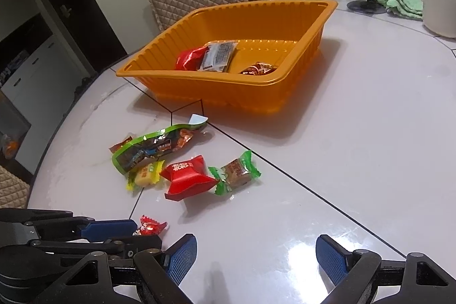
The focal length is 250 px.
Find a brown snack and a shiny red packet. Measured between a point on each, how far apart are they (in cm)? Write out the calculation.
Brown snack: pixel (261, 67), depth ≈ 30.3 cm
Shiny red packet: pixel (188, 177), depth ≈ 20.7 cm
Gap in the image plane ≈ 15.5 cm
Depth gap = 30.3 − 20.7 = 9.6 cm
Straight-line distance = √(gap in the image plane² + depth gap²) = √(15.5² + 9.6²) = 18.2 cm
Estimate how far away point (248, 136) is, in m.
0.264
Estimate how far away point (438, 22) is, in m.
0.272
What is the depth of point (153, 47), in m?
0.344
